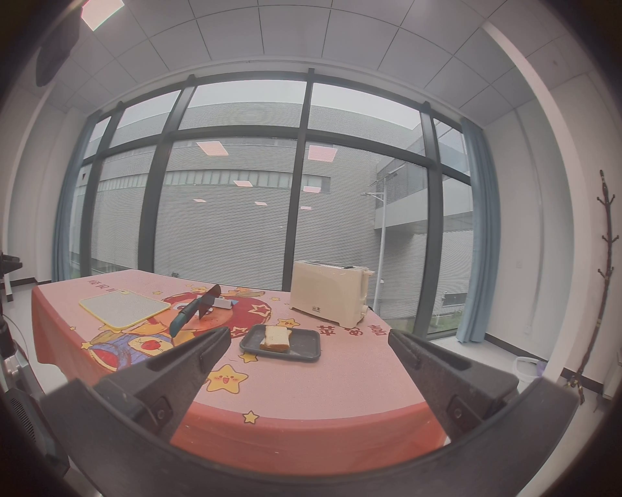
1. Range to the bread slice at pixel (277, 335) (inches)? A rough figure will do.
Roughly 13 in.
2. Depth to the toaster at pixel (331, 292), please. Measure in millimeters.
Roughly 465 mm.
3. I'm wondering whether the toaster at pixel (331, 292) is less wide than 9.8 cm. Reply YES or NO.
NO.
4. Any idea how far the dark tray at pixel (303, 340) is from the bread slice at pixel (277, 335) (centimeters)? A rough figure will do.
Roughly 6 cm.
